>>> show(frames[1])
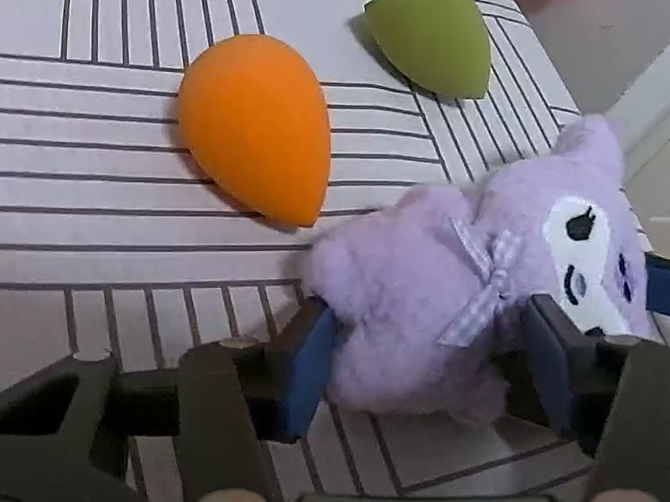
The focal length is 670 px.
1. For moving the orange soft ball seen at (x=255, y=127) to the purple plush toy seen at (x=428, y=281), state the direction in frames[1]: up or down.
Down
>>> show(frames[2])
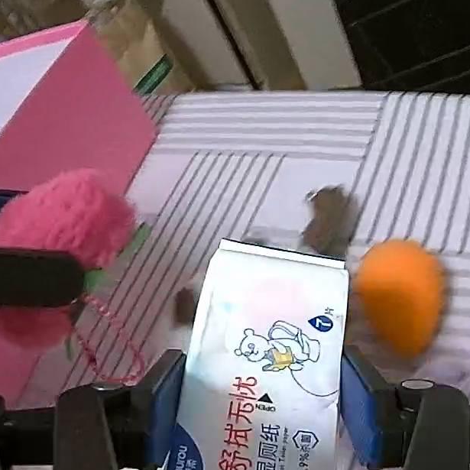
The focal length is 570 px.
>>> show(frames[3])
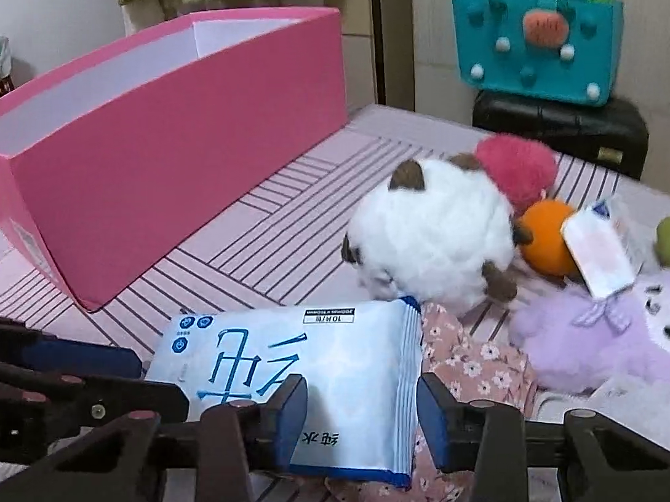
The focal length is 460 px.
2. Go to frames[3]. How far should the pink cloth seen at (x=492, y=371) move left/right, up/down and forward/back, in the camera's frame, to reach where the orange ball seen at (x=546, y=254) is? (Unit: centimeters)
Right: 4.9 cm / up: 4.5 cm / forward: 6.6 cm
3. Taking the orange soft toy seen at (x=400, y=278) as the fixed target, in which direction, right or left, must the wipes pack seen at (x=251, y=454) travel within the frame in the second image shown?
Right
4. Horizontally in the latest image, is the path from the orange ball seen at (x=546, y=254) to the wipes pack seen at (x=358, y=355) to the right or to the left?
Left
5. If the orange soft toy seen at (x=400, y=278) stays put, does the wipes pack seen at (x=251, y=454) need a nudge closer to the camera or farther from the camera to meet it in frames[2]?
Farther
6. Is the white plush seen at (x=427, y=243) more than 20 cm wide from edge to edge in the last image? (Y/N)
N
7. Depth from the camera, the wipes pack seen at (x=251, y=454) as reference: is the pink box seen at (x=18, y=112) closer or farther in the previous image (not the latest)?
Farther
